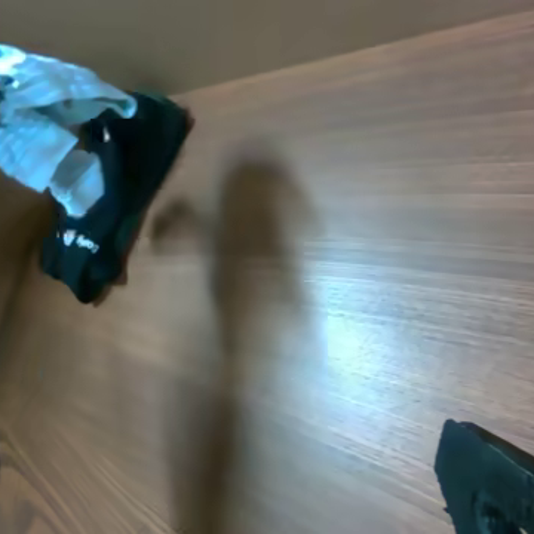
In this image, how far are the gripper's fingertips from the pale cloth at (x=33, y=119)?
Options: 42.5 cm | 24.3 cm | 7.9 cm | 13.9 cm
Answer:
42.5 cm
